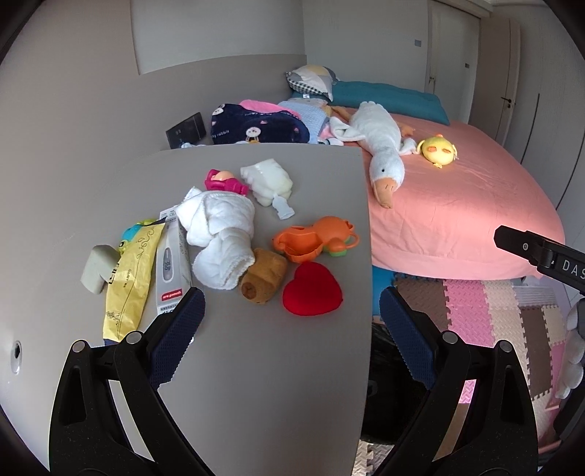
Estimate depth: the white thermometer box at column 172, row 269. Measure in m. 0.183 m
Give me the range from the camera to the yellow wrapper at column 126, row 278. Measure in m. 0.170 m
Find the depth of the point at column 168, row 215. Measure in m. 0.241 m
Of the two, the orange plastic toy at column 314, row 238 and the pink toy at column 223, row 181, which is closest to the camera? the orange plastic toy
Let me know how far beyond the rolled white cloth at column 219, row 234 the crumpled white pack at column 267, row 181 sits along the viewing direction. Measure in m. 0.088 m
Could you work out the distance between the orange plastic toy at column 314, row 238 and the red heart cushion at column 313, row 293 in m? 0.058 m
I need to know if the brown plush at column 263, row 282 is closer than 0.3 m to the camera. (yes/no) yes
